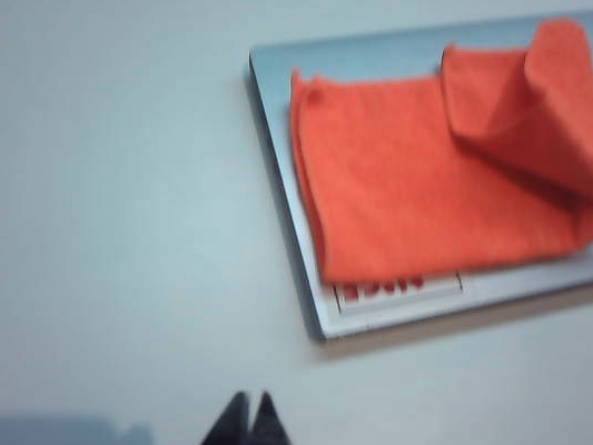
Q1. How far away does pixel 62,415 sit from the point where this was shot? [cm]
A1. 27.4 centimetres

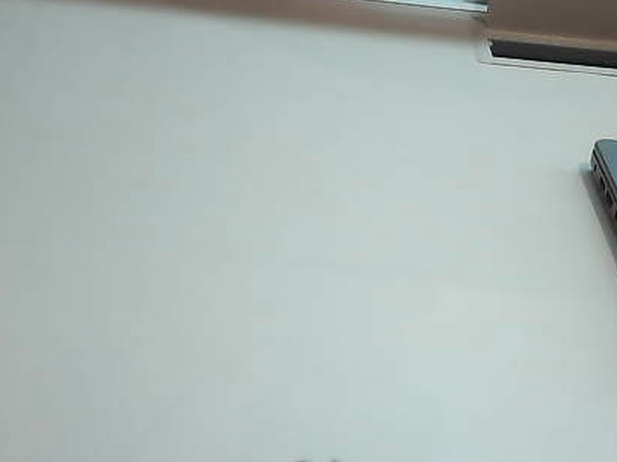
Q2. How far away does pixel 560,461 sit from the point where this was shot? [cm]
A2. 26.2 centimetres

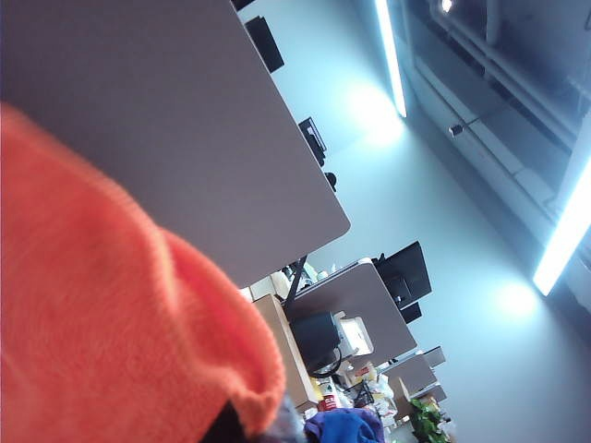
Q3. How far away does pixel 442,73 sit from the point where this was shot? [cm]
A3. 348.7 centimetres

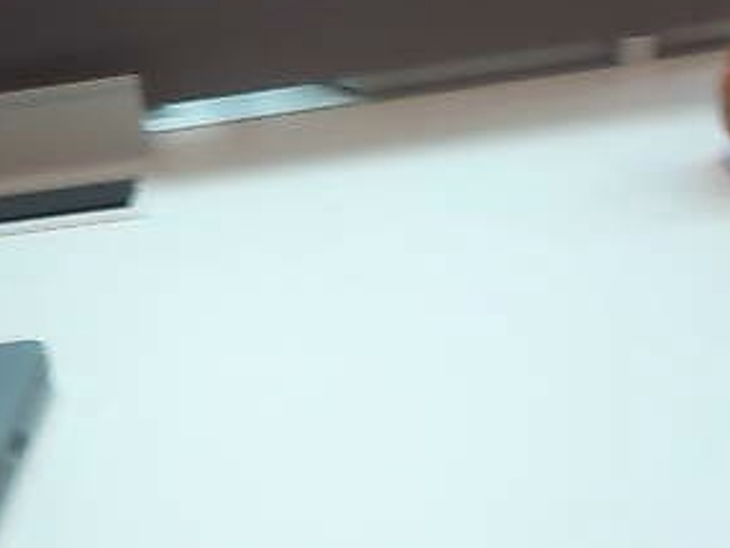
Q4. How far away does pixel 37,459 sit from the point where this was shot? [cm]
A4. 43.8 centimetres

